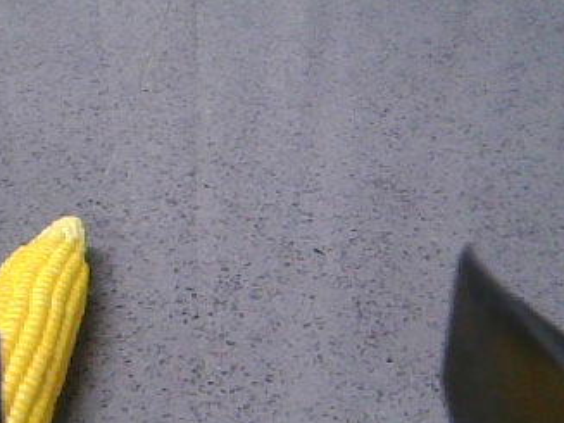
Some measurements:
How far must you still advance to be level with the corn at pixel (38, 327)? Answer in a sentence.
In the gripper's forward direction, the gap from the tips to the corn at pixel (38, 327) measures 18.7 cm.
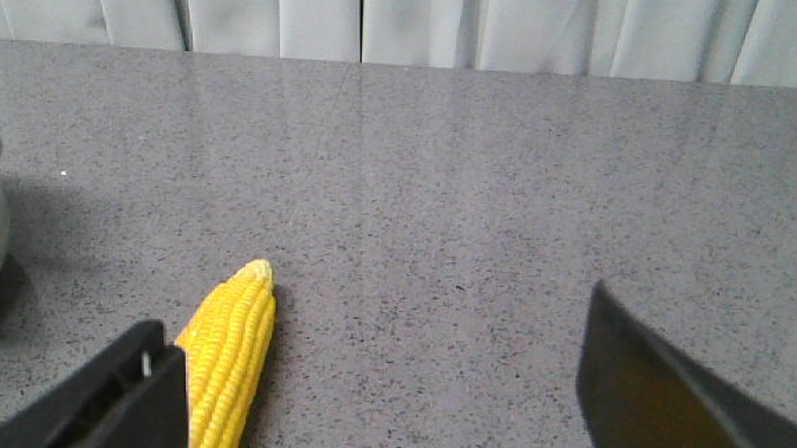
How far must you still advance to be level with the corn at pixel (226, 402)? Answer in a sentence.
In the gripper's forward direction, the gap from the tips to the corn at pixel (226, 402) measures 15.7 cm.
